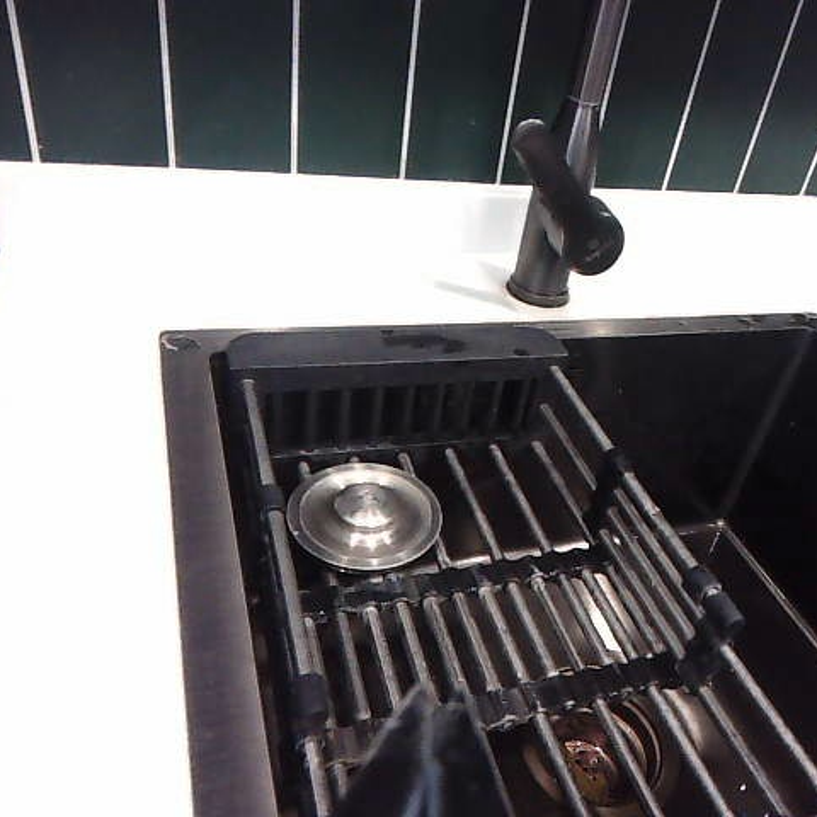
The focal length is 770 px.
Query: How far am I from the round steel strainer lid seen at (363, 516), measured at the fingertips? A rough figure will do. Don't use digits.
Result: Three hundred forty-one millimetres.
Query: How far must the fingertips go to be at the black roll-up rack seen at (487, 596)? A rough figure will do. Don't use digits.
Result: Three hundred thirty-one millimetres.
